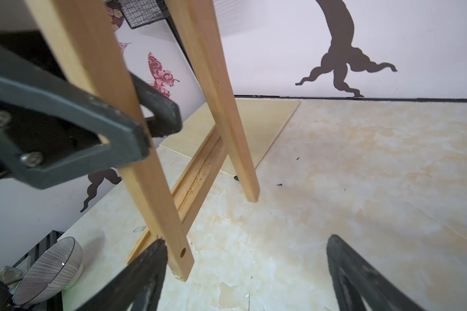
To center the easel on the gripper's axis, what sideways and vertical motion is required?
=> left by 2.6 inches, up by 3.9 inches
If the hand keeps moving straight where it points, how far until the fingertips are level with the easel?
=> about 0.6 inches
